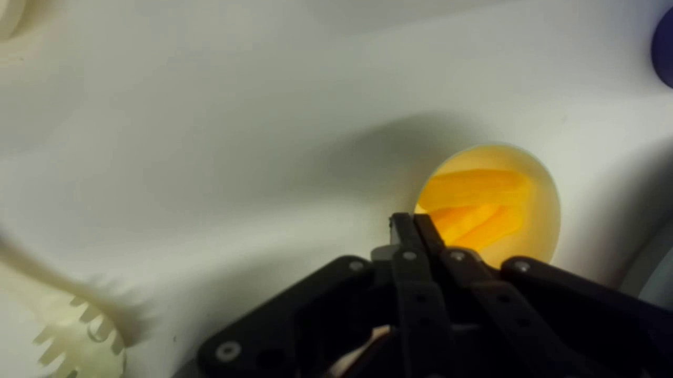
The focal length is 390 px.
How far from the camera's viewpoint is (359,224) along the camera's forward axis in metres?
0.21

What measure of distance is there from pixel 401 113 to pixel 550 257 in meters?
0.11

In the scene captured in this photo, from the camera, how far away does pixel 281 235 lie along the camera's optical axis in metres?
0.21

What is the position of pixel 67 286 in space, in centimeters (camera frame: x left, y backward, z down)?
(14.6, -20.8, 5.2)

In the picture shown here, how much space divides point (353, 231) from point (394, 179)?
36 mm

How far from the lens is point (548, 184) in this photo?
19.7 cm

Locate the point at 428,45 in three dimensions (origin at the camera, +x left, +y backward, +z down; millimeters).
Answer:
(-46, -196, -73)

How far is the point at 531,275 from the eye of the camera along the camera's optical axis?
11.5 centimetres

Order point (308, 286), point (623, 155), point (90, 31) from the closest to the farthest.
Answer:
point (308, 286), point (90, 31), point (623, 155)

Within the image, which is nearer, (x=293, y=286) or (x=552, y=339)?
(x=552, y=339)

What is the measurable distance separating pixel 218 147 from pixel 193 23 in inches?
2.38

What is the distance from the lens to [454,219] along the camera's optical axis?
204 millimetres

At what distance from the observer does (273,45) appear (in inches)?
7.49

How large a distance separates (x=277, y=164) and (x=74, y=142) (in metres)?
0.10

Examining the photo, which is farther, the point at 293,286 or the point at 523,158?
the point at 523,158

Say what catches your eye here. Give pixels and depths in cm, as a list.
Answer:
- pale bowl [543, 220]: 20.2 cm
- pale notched utensil [84, 336]: 19.9 cm

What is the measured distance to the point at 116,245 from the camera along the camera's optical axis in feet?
0.67

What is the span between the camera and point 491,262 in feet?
0.69
